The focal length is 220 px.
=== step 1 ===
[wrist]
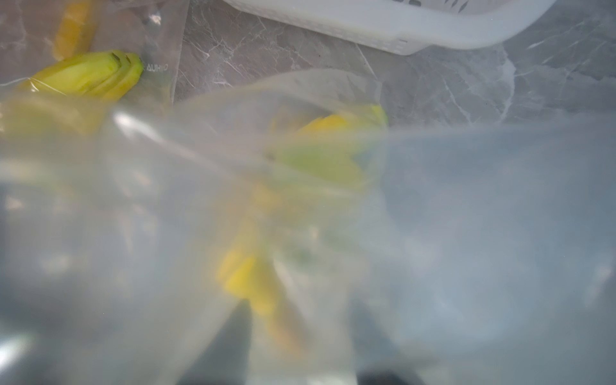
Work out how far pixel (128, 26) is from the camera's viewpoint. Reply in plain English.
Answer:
The camera is 10.1 inches from pixel (128, 26).
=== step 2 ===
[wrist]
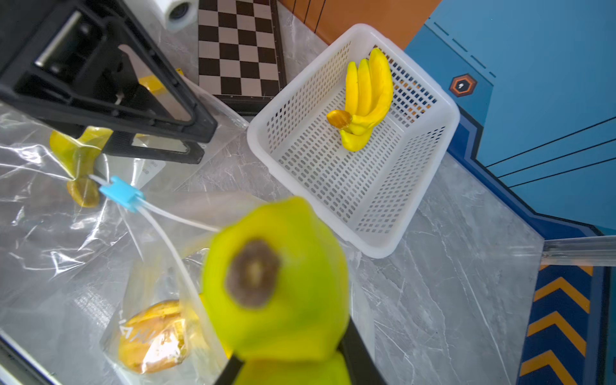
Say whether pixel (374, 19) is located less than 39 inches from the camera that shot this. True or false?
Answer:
True
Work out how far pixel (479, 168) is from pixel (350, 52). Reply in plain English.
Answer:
Somewhere around 16.7 inches.
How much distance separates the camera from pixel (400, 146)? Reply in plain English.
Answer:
Somewhere near 19.5 inches.
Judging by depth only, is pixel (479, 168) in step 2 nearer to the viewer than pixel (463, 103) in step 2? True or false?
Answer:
False
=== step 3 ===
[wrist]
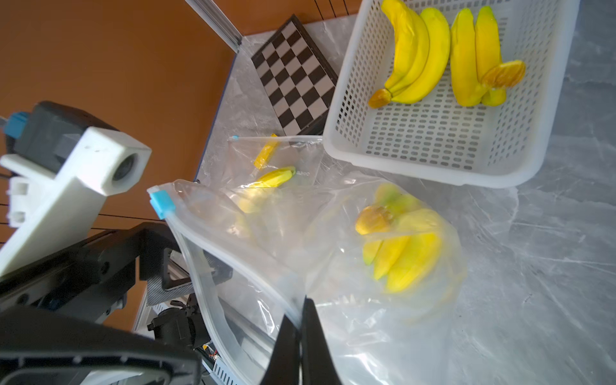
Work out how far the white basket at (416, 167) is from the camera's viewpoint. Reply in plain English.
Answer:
11.3 inches or so.
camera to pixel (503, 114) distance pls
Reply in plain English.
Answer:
Maybe 12.4 inches.
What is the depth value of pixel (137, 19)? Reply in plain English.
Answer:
The depth is 21.3 inches.
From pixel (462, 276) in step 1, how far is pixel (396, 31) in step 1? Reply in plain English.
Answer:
~8.4 inches
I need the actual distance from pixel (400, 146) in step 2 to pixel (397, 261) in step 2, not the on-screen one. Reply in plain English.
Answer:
My estimate is 9.5 inches.
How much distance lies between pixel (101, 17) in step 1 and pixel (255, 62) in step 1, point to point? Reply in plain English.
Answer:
About 8.3 inches, straight-line.
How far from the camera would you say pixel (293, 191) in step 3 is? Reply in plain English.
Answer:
It's roughly 19.6 inches from the lens.
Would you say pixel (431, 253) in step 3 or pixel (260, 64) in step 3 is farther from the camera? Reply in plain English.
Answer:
The more distant is pixel (260, 64) in step 3.
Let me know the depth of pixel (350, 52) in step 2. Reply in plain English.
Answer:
Estimated at 17.6 inches.
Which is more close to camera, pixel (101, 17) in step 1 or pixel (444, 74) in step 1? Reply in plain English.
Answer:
pixel (444, 74) in step 1
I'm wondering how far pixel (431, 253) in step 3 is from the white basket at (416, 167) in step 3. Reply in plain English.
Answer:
Estimated: 4.5 inches.
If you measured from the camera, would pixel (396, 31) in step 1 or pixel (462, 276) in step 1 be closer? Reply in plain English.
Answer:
That's pixel (396, 31) in step 1.
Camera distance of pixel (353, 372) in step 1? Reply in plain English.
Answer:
I'd say 9.1 inches.
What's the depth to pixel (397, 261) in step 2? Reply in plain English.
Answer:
16.6 inches from the camera.
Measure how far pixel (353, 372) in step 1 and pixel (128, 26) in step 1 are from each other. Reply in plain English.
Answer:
17.7 inches or so.
